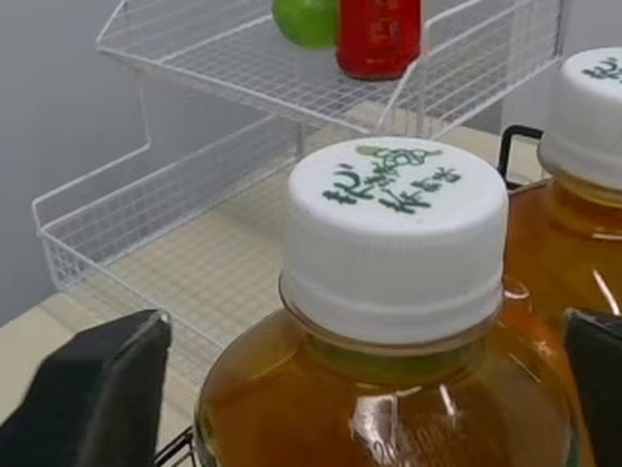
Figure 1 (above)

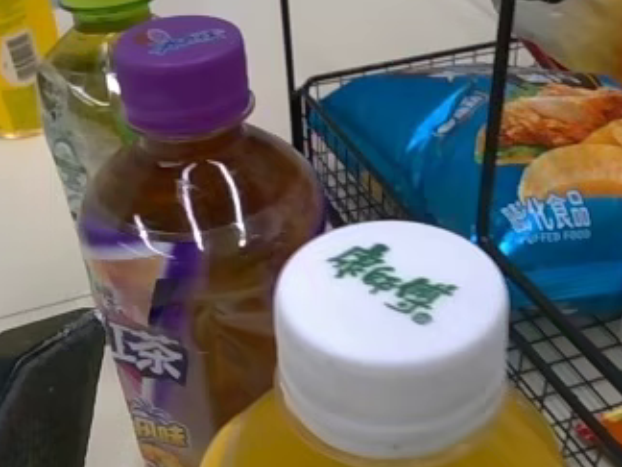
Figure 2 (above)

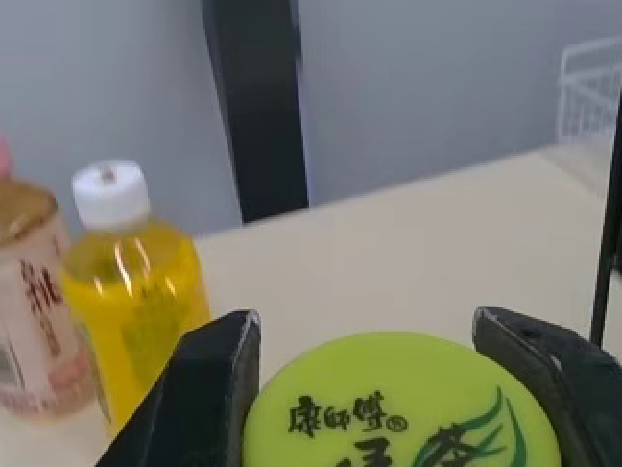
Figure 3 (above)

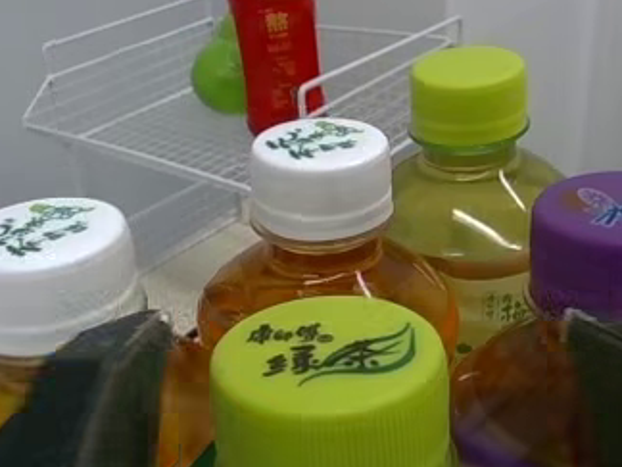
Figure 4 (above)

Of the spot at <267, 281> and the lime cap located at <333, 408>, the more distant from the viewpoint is the spot at <267, 281>.
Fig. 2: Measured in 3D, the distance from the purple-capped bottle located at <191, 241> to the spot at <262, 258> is 17 mm.
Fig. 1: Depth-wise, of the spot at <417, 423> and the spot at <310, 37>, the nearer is the spot at <417, 423>.
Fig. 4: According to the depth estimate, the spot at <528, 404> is 134 mm from the camera.
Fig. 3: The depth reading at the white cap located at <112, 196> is 298 mm.
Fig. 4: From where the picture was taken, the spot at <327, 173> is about 148 mm away.
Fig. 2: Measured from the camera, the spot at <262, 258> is 174 mm away.
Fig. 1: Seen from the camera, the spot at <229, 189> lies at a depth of 715 mm.
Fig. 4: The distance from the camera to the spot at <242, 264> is 180 mm.
